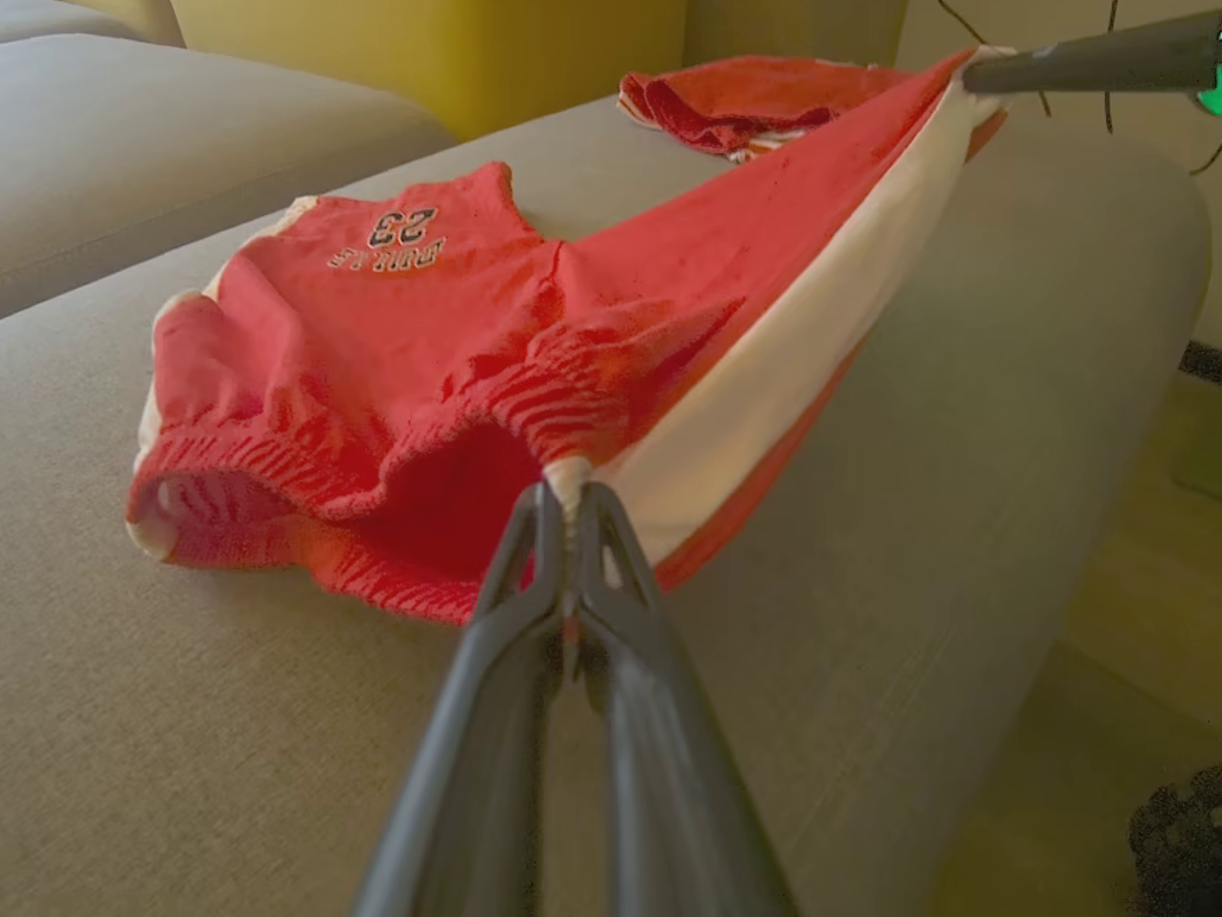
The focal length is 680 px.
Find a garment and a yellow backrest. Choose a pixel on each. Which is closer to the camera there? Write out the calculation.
Garment: pixel (420, 360), depth ≈ 27.7 cm
Yellow backrest: pixel (483, 11), depth ≈ 73.7 cm
Compare the depths: 27.7 < 73.7
Closer to the camera: garment
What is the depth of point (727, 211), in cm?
29.6
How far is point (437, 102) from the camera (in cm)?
84.2
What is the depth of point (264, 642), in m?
0.206
